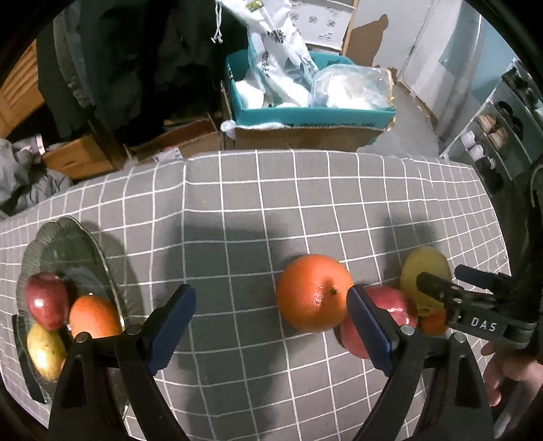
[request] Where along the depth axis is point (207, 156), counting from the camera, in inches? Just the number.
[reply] 8.4
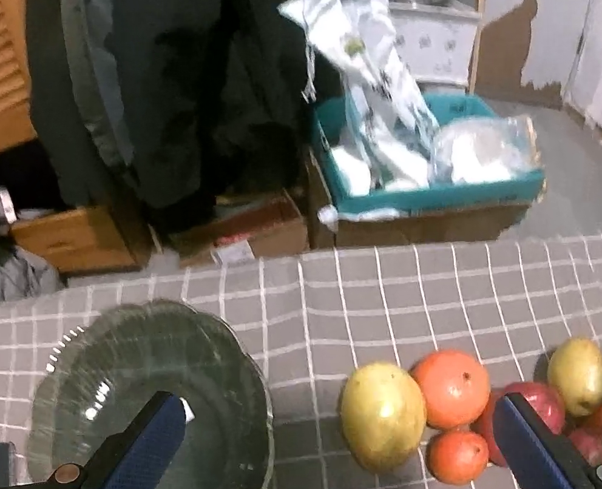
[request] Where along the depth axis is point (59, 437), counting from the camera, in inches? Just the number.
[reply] 10.5
